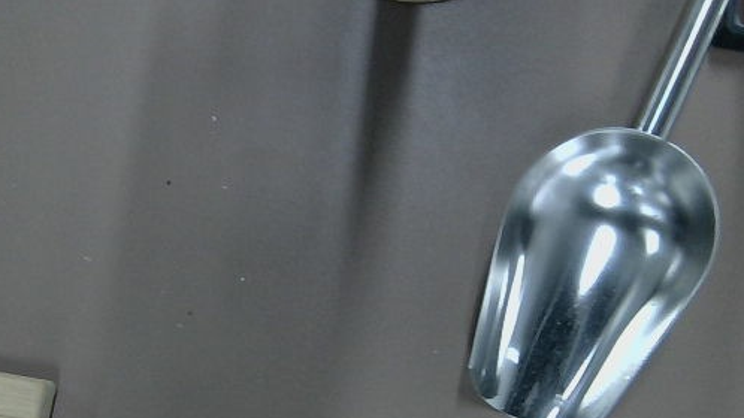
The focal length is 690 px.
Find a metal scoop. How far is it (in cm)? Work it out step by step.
Location: (595, 278)
Edge pixels: (562, 143), (714, 249)
Apparent size = sqrt((714 - 562)**2 + (249 - 143)**2) = 185 px
True size ~ 8.7 cm
Distance = focal length * true size / apparent size = 690 * 8.7 / 185 = 32.4 cm
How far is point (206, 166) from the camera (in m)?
0.379
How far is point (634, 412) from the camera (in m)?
0.356
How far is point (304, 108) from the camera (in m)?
0.381
